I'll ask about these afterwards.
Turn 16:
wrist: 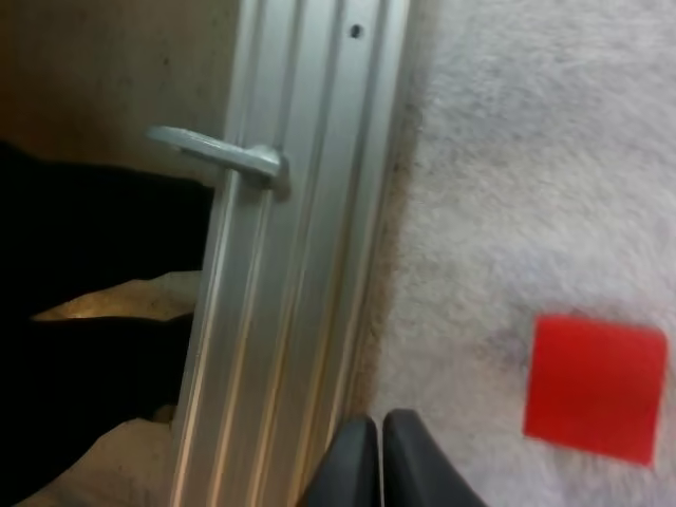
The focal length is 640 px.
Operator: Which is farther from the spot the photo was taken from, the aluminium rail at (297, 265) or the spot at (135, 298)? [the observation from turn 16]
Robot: The spot at (135, 298)
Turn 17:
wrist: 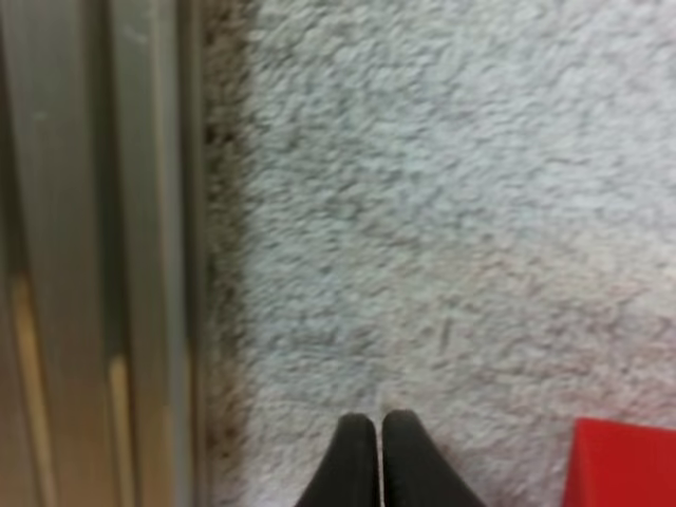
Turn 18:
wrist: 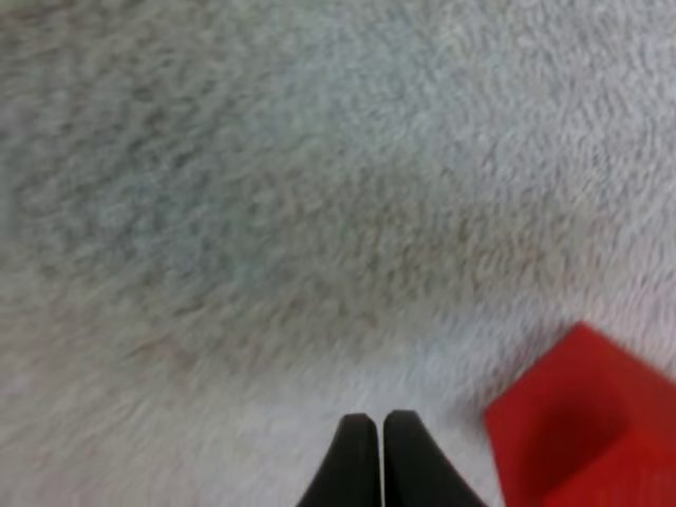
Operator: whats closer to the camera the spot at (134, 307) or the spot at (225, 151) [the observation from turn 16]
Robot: The spot at (225, 151)
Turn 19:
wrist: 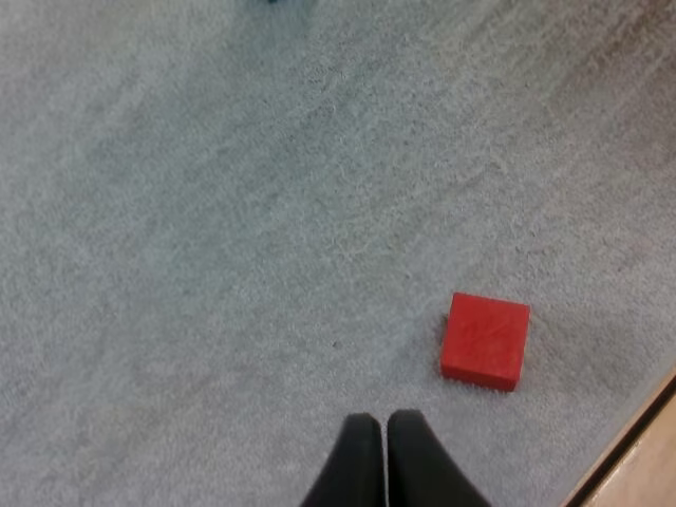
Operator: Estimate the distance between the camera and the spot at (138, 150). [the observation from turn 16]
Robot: Roughly 1.175 m
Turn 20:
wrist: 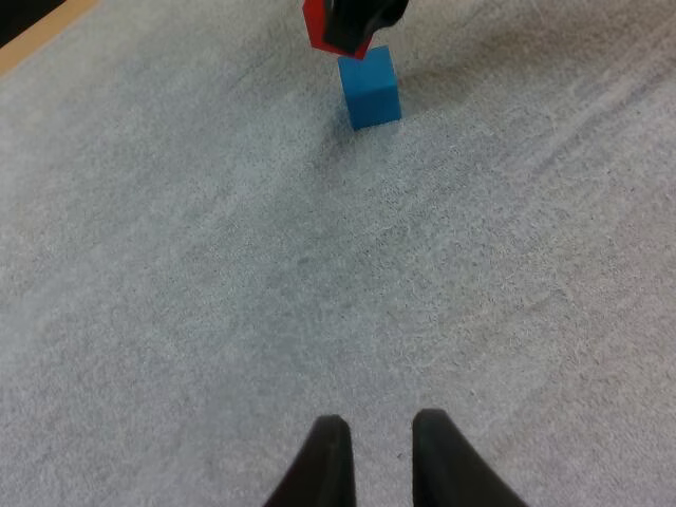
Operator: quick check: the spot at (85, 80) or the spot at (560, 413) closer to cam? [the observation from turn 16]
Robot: The spot at (560, 413)
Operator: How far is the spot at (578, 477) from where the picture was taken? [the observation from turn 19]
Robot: Roughly 0.333 m
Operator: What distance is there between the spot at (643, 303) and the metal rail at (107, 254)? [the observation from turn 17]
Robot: Roughly 0.091 m
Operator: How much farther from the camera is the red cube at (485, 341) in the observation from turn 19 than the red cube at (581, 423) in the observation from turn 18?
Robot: 0.198 m
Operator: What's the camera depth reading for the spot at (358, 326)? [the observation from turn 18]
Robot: Roughly 0.158 m
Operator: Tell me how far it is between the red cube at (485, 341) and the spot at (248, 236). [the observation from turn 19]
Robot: Roughly 0.165 m
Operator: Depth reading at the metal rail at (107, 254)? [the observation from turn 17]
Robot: Roughly 0.113 m
